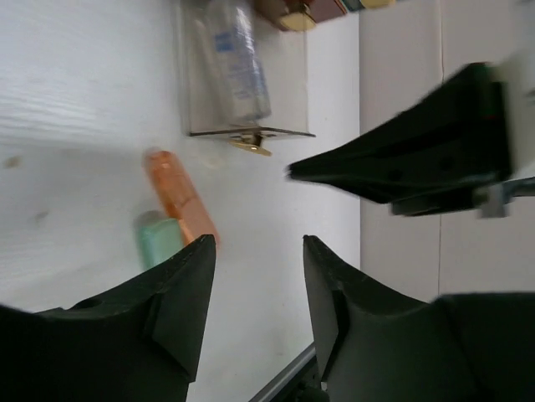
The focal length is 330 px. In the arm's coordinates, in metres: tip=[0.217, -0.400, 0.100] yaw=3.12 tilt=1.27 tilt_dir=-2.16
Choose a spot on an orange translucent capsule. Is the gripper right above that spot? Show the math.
Orange translucent capsule: at (180, 201)
Spot straight below the gripper: (128, 236)
Error right in the image ≈ 0.031 m
Error up in the image ≈ 0.022 m
Image right, in the arm's axes = (cos(yaw), sin(yaw)) = (cos(3.12), sin(3.12)) = (-1.000, 0.022)
Image up, in the arm's axes = (-sin(yaw), cos(yaw)) = (-0.022, -1.000)
Move = error right × image right + error up × image up = 0.031 × (-1.000, 0.022) + 0.022 × (-0.022, -1.000) = (-0.031, -0.021) m
New position = tip + move = (0.217, -0.400) + (-0.031, -0.021) = (0.186, -0.421) m
Distance to move = √((-0.031)² + (-0.021)²) = 0.037 m
Lined up (within 0.02 m)? 0.037 ≥ 0.02, so no
